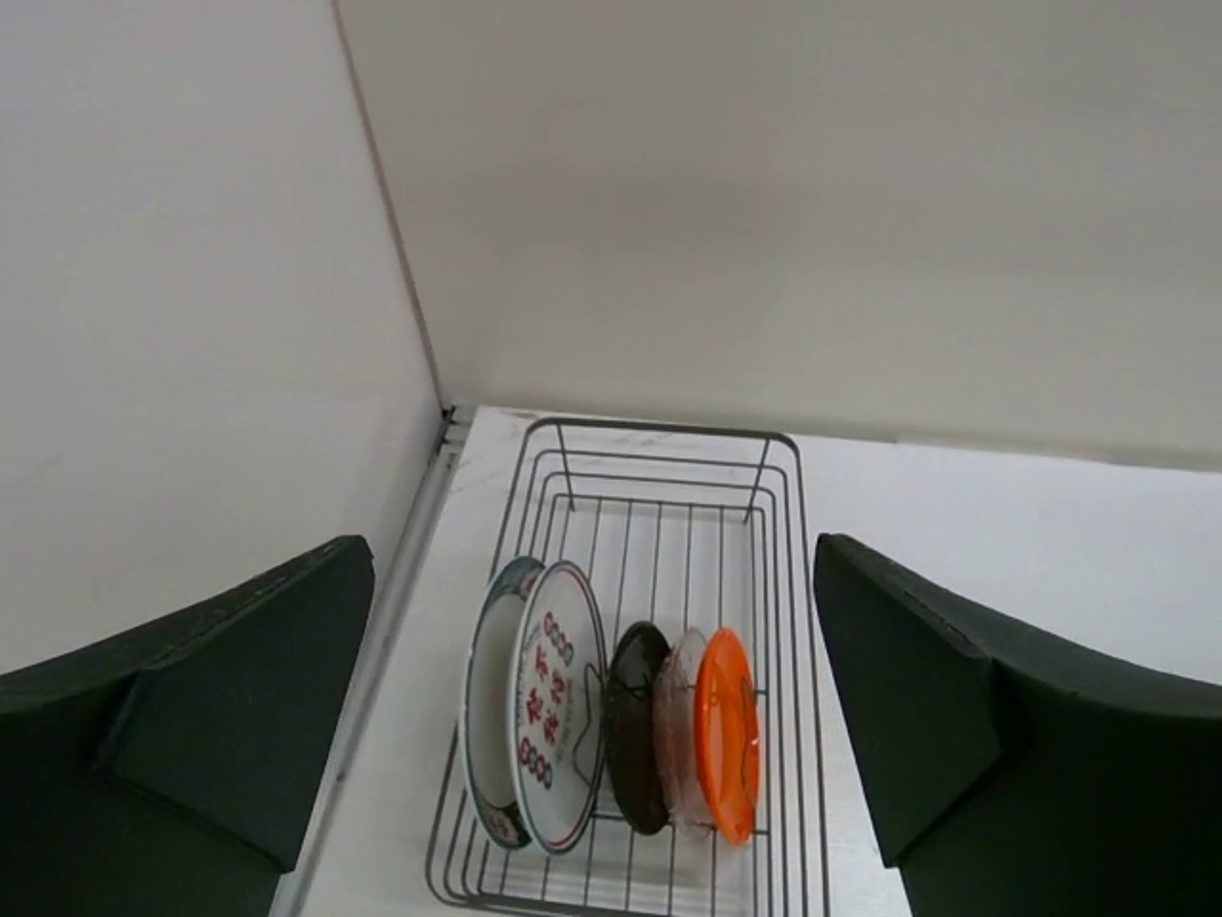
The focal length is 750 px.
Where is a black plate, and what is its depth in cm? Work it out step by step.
Pixel: (642, 648)
Edge pixels: (635, 829), (637, 623)
Size in the image = sqrt((637 - 635)^2 + (829 - 623)^2) = 206 px
Real size: about 13.8 cm
Depth = focal length * real size / size in the image = 750 * 13.8 / 206 = 50.2 cm
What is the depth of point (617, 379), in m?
0.808
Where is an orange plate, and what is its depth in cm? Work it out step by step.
Pixel: (728, 725)
Edge pixels: (727, 629), (727, 837)
Size in the image = 837 - 629 = 208 px
Real size: about 13.9 cm
Depth = focal length * real size / size in the image = 750 * 13.9 / 208 = 50.1 cm
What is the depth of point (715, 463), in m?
0.798
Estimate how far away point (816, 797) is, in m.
0.585
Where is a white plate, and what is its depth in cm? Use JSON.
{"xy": [558, 682], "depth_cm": 56.1}
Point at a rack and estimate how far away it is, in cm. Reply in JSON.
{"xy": [680, 520], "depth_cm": 75.3}
